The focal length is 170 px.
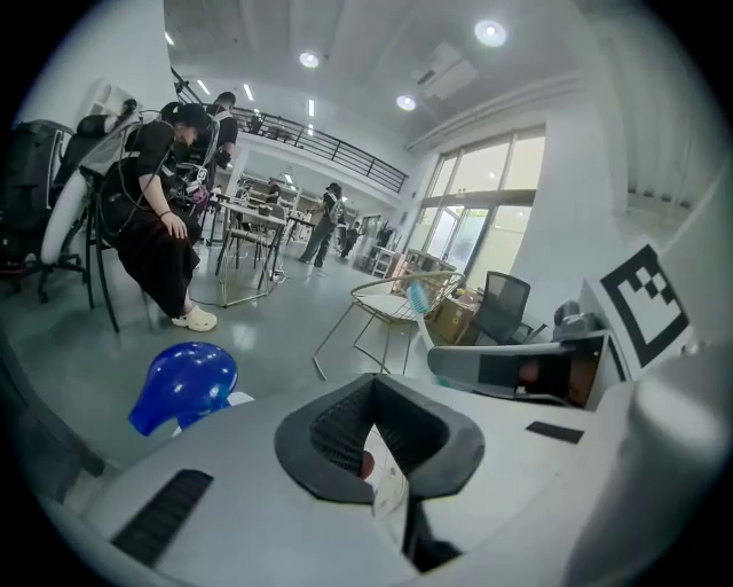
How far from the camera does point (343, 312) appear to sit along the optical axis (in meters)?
1.693

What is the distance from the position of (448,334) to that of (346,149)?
5.821 meters

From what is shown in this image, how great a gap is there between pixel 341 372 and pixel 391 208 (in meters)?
5.962

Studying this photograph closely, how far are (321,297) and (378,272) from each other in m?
2.713

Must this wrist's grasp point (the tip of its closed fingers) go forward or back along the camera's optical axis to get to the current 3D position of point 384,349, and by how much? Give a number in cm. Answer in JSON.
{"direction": "forward", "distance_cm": 123.7}

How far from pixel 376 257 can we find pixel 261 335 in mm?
3723

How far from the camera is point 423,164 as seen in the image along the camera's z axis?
4896mm

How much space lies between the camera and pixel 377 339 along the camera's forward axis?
1.448 m

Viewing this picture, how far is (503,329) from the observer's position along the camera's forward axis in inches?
50.83

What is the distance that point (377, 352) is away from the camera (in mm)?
1261

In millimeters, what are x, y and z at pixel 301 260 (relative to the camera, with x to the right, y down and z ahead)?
(-1232, -544, 2961)

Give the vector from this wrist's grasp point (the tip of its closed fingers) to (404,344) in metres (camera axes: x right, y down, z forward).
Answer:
(0.312, 0.444, 1.441)

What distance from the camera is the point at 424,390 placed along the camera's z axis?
0.266ft

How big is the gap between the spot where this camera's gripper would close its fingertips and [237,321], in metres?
1.181

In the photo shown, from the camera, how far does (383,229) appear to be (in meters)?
5.208

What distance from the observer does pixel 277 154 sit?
390.3cm

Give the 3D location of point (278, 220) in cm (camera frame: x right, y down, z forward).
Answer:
(-67.0, -51.6, 113.1)

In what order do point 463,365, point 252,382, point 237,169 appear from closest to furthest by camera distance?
point 463,365 < point 252,382 < point 237,169

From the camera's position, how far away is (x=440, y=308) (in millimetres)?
2262

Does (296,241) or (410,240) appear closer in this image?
(296,241)

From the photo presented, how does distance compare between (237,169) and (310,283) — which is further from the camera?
(237,169)

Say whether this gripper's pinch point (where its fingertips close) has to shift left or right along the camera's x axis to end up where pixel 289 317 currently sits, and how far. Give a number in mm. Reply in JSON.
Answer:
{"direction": "left", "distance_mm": 624}

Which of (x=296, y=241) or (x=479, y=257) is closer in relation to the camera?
(x=479, y=257)

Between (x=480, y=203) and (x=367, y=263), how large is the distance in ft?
10.330

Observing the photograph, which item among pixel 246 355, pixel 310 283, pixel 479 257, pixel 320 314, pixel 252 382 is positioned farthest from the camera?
pixel 479 257

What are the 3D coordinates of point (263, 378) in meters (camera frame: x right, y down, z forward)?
(-0.489, 0.404, 0.672)

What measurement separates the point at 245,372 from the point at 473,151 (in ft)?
19.544
